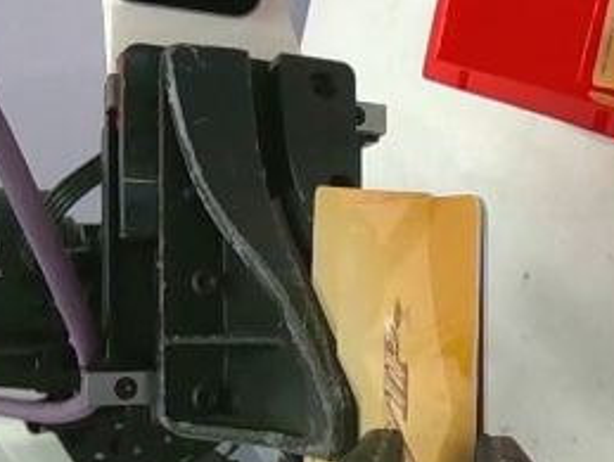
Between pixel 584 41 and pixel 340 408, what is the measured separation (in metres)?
0.29

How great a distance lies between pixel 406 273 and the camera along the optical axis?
0.17 meters

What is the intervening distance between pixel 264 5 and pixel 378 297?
13.3 centimetres

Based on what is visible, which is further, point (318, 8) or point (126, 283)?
point (318, 8)

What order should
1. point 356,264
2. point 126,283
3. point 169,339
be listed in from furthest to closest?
point 126,283 > point 169,339 > point 356,264

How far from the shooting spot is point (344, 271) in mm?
189

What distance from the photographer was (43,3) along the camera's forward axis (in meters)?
0.73

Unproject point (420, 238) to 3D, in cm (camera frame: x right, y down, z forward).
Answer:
(2.1, 0.1, 16.9)

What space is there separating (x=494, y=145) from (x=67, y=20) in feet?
1.25

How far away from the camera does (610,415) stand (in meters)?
0.39

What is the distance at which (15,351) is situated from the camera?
0.28 meters

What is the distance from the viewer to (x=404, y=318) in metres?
0.17

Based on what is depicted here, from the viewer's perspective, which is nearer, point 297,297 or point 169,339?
point 297,297

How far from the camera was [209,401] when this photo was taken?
22.5 centimetres

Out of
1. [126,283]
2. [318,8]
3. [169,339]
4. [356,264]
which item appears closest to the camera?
[356,264]

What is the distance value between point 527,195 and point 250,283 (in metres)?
0.27

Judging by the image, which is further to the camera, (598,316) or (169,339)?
(598,316)

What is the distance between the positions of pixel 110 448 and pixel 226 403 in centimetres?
18.2

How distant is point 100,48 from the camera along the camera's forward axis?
74.9 cm

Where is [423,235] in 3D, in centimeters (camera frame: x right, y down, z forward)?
(2.1, 0.1, 16.8)

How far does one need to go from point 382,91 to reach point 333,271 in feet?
1.41

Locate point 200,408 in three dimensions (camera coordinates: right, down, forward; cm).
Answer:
(-2.5, 4.2, 22.5)

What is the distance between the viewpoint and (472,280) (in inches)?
6.13
